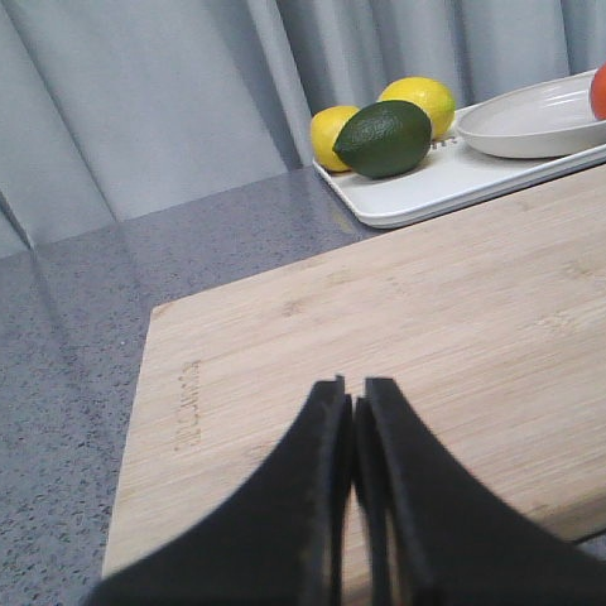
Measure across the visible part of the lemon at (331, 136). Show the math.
Actual size ≈ 6.1 cm
Edges: (326, 168), (336, 106)
Apparent size = √((336 - 326)² + (168 - 106)²) = 63 px
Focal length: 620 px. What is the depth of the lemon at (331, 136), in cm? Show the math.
Distance from the camera = focal length × actual size / apparent size = 620 × 6.1 / 63 = 60.0 cm
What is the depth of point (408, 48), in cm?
70.0
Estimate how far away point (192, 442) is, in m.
0.238
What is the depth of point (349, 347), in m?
0.274
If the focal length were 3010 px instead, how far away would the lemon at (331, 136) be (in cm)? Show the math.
Distance from the camera = focal length × actual size / apparent size = 3010 × 6.1 / 63 = 291.4 cm
